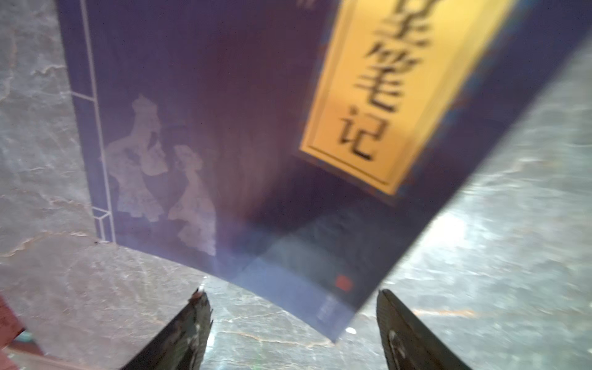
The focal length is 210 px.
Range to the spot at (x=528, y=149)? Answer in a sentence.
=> In this image, the depth of the spot at (x=528, y=149) is roughly 92 mm.
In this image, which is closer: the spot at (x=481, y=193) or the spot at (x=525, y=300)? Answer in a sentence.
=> In the comparison between the spot at (x=481, y=193) and the spot at (x=525, y=300), the closer to the camera is the spot at (x=481, y=193).
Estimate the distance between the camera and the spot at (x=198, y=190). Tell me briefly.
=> The camera depth at the spot at (x=198, y=190) is 116 mm.
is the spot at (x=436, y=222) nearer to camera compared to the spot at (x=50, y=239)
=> yep
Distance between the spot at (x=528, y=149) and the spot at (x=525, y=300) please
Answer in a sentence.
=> The distance separating the spot at (x=528, y=149) and the spot at (x=525, y=300) is roughly 94 mm.
